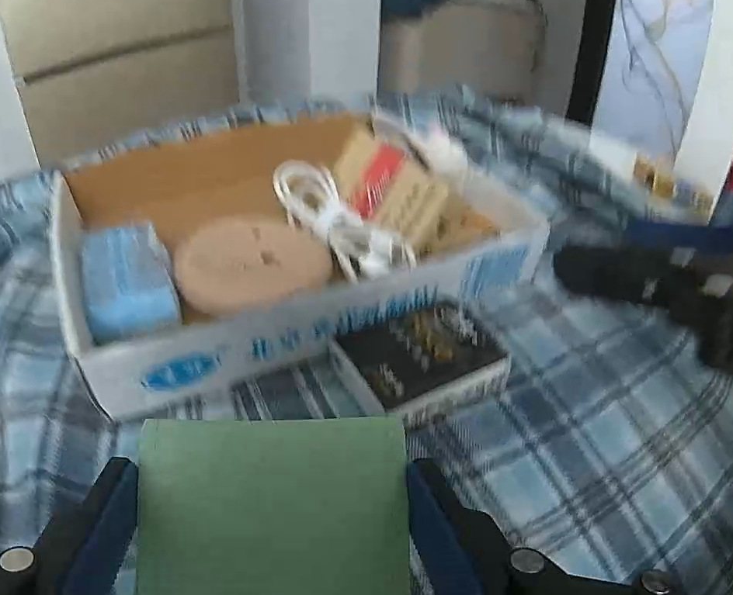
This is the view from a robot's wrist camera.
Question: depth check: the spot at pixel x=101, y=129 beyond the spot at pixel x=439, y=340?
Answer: yep

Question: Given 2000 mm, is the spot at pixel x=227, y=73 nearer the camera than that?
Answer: yep

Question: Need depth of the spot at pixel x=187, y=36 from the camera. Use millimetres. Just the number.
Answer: 927

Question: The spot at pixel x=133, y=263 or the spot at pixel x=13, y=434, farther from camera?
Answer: spot at pixel x=133, y=263

